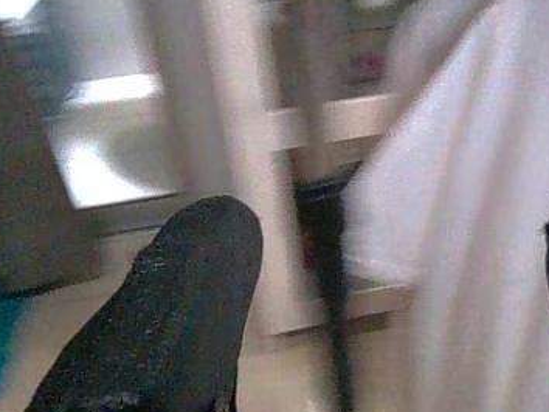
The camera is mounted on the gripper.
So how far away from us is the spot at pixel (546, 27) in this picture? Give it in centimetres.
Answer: approx. 30.3 cm
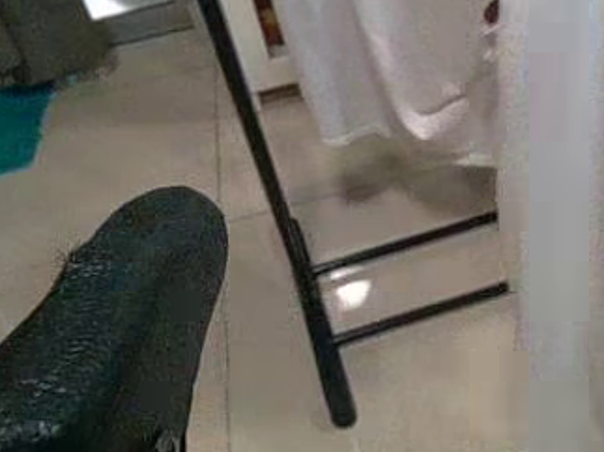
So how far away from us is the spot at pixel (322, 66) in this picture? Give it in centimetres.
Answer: approx. 90.0 cm
